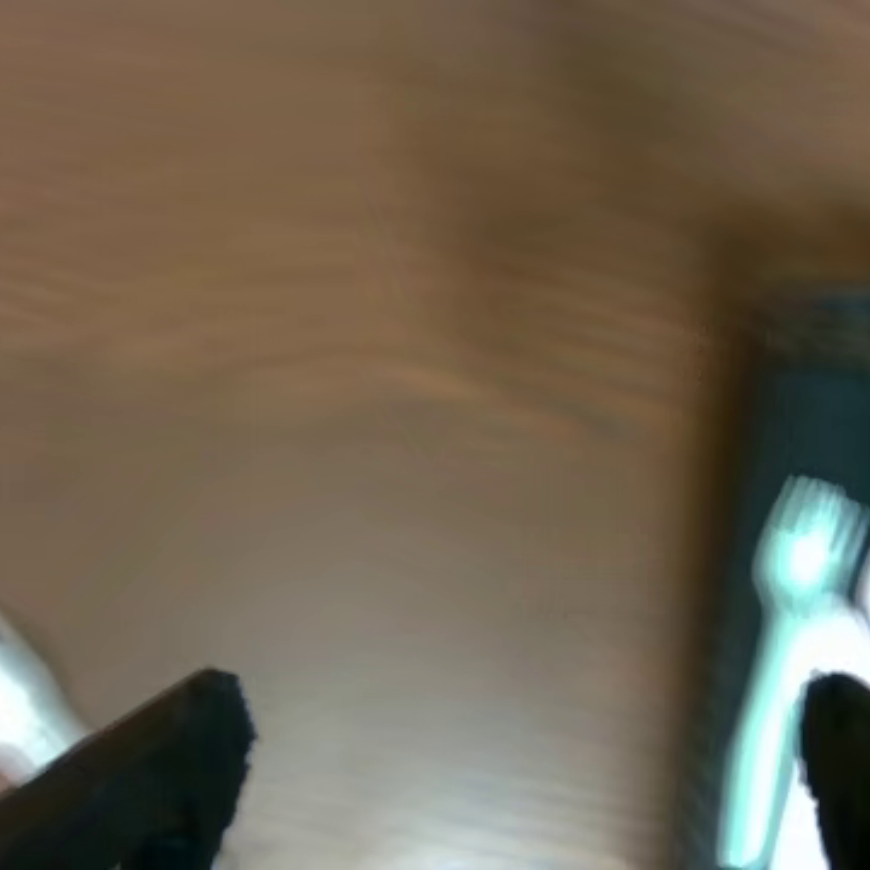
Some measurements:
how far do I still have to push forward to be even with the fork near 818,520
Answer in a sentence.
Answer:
The remaining forward travel before the fingers are even with the fork near 818,520 is 8.5in.
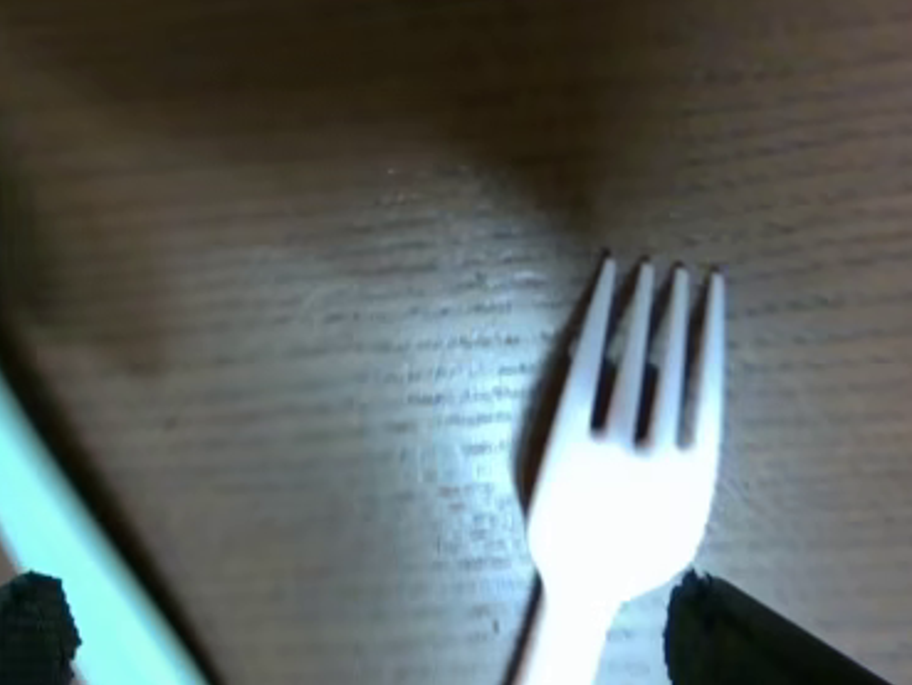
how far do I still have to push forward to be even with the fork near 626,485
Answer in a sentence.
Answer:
The remaining forward travel before the fingers are even with the fork near 626,485 is 1.0in.
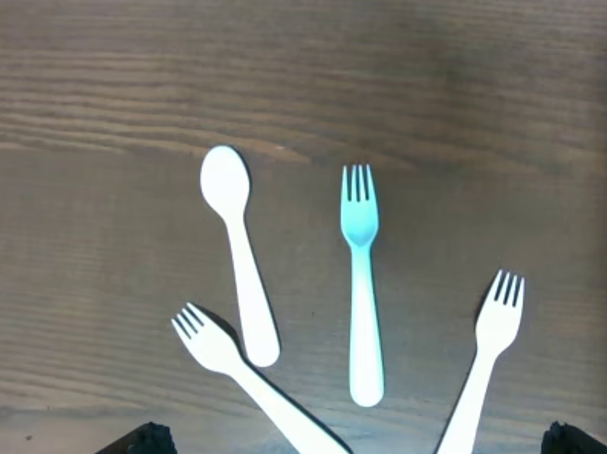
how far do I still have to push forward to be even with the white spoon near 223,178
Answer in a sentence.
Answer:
The remaining forward travel before the fingers are even with the white spoon near 223,178 is 10.9in.
